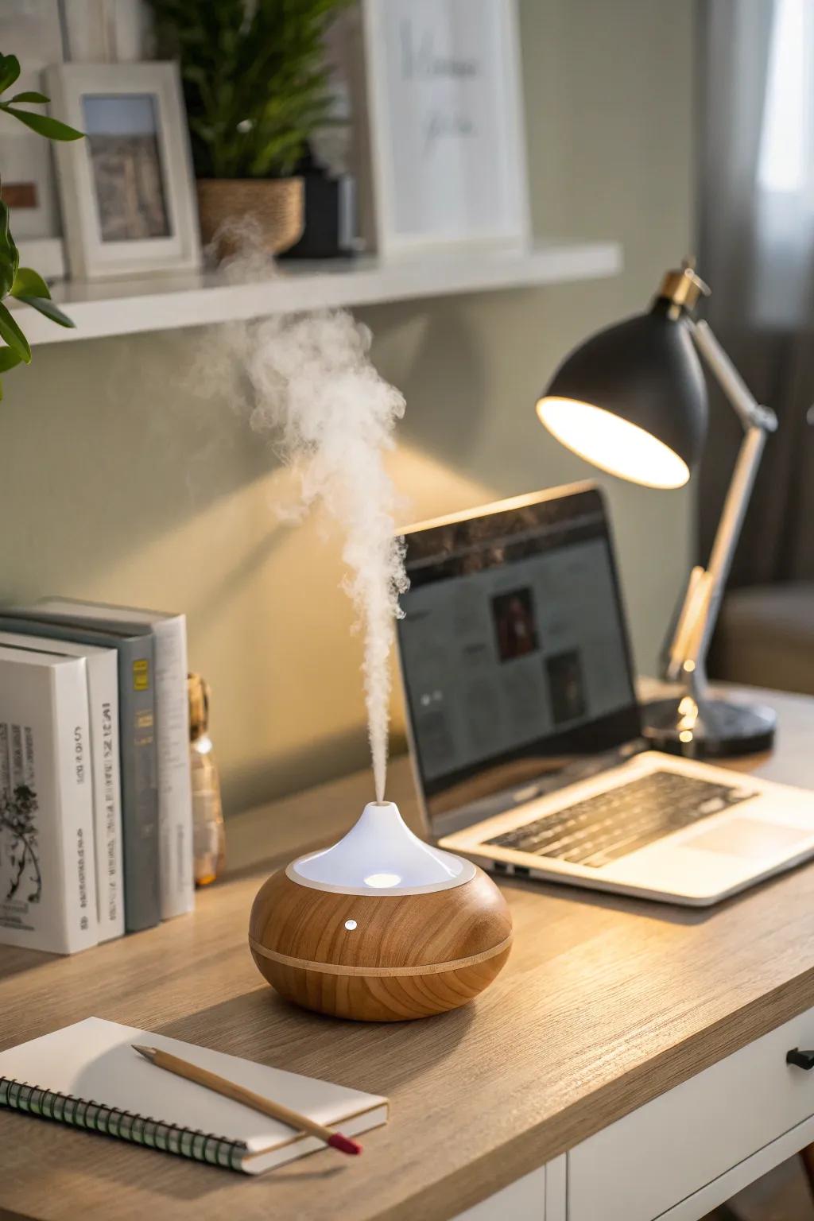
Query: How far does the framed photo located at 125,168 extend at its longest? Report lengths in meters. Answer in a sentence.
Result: That's around 0.16 m.
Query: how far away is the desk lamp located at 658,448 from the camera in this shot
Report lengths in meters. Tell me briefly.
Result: Estimated at 2.04 m.
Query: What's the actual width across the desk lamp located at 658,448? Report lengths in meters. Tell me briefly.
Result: Around 0.15 m, I'd say.
